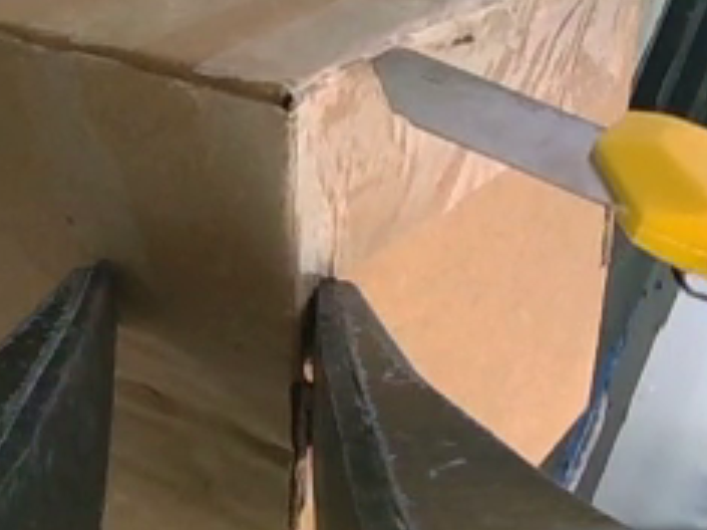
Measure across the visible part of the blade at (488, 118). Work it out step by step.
Physical size ≈ 2.6 cm
Endpoints: (378, 73), (592, 162)
Apparent size = √((592 - 378)² + (162 - 73)²) = 232 px
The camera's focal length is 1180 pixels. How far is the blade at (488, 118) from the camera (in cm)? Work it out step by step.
Distance = focal length · physical size / apparent size = 1180 · 2.6 / 232 = 13.2 cm
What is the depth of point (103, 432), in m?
0.132
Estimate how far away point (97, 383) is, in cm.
12.6
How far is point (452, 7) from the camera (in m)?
0.149
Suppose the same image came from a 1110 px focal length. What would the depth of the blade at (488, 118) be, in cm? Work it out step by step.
Distance = focal length · physical size / apparent size = 1110 · 2.6 / 232 = 12.4 cm
